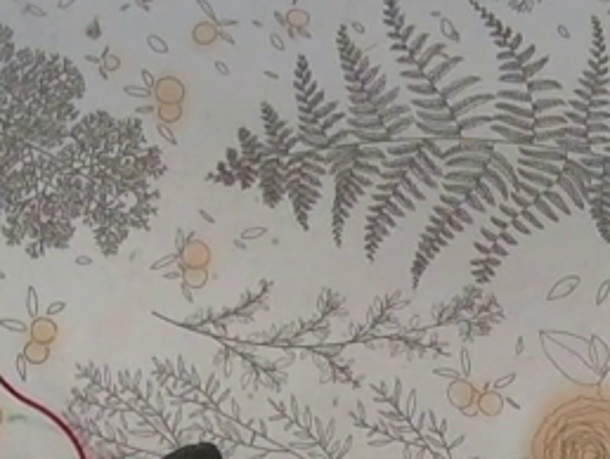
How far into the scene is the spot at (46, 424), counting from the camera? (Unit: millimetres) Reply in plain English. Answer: Looking through the camera, the spot at (46, 424) is about 341 millimeters away.
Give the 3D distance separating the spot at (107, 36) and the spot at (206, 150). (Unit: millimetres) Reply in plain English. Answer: Going straight from the spot at (107, 36) to the spot at (206, 150) covers 57 millimeters.
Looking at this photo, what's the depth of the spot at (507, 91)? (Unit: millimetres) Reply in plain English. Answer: The distance between the lens and the spot at (507, 91) is 322 millimeters.
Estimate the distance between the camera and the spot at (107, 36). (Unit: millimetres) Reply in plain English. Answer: The z-distance from the camera to the spot at (107, 36) is 362 millimeters.
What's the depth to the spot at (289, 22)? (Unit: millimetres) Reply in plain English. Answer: The camera sees the spot at (289, 22) at a depth of 346 millimeters.
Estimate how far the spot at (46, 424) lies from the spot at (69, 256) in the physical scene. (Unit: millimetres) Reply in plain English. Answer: The vector from the spot at (69, 256) to the spot at (46, 424) has a length of 60 millimeters.
